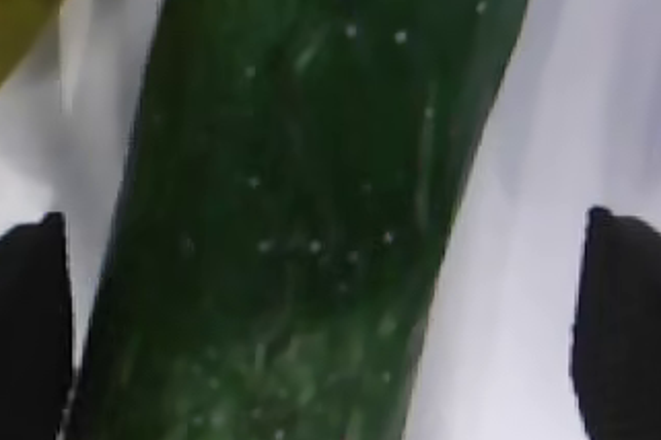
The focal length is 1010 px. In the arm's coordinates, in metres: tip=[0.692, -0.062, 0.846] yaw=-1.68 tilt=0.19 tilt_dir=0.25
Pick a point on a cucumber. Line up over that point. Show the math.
Cucumber: at (344, 91)
Going straight down, the gripper lands at: (318, 287)
Offset right in the picture ≈ 0.003 m
Offset up in the picture ≈ 0.027 m
Picture right, in the arm's axes = (cos(yaw), sin(yaw)) = (cos(-1.68), sin(-1.68)) = (-0.109, -0.994)
Picture up, in the arm's axes = (-sin(yaw), cos(yaw)) = (0.994, -0.109)
Move = offset right × picture right + offset up × picture up = 0.003 × (-0.109, -0.994) + 0.027 × (0.994, -0.109) = (0.027, -0.006) m
Goal = tip + move = (0.692, -0.062) + (0.027, -0.006) = (0.719, -0.068) m
Distance to move = √(0.027² + (-0.006)²) = 0.028 m
Lined up to begin with (within 0.02 m)? 0.028 ≥ 0.02, so no
